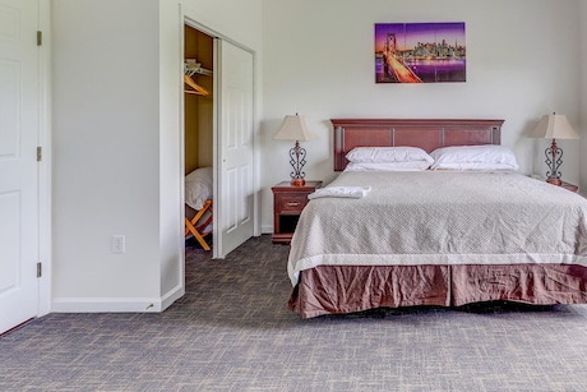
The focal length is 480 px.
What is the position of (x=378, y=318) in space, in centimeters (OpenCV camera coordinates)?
(52, 74, 293)

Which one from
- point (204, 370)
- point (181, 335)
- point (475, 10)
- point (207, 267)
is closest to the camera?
point (204, 370)

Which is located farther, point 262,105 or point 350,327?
point 262,105

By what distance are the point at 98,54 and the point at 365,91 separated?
2963 mm

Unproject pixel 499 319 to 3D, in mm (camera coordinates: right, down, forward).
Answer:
(1229, 736, 2849)

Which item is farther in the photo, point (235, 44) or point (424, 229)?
point (235, 44)

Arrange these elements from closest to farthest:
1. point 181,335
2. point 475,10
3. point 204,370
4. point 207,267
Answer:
point 204,370, point 181,335, point 207,267, point 475,10

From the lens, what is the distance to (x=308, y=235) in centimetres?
284

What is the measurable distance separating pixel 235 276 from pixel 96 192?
4.18ft

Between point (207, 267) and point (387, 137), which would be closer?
point (207, 267)

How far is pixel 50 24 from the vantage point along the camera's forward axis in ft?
10.1

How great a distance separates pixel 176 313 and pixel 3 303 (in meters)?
0.95

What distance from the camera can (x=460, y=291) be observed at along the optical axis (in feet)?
9.31

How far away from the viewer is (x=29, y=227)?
3.03 metres

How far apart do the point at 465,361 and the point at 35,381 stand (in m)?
2.02

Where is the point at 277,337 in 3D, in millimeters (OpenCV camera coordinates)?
(-84, 780, 2722)

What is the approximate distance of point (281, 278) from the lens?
12.5ft

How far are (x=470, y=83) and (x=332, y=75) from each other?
1.50m

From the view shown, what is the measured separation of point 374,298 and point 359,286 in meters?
0.12

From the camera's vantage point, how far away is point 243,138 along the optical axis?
16.1ft

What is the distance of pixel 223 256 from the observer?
4.41 m

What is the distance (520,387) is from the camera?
2.10 meters

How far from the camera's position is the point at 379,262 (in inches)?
112
